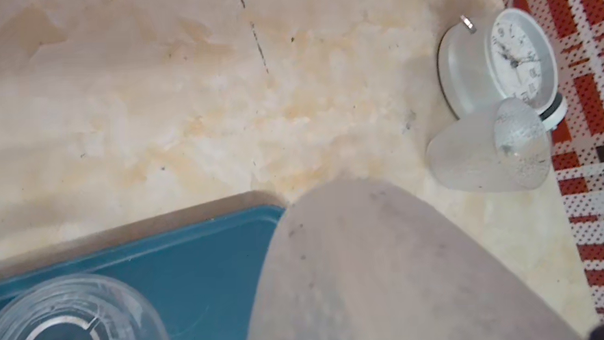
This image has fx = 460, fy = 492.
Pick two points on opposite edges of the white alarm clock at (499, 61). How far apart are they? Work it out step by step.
Actual size ≈ 12.5 cm
Edge pixels: (438, 64), (555, 60)
Size in the image = sqrt((555 - 438)^2 + (64 - 60)^2) = 117 px
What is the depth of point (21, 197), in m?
0.280
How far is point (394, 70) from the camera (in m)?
0.444
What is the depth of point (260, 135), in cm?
36.4
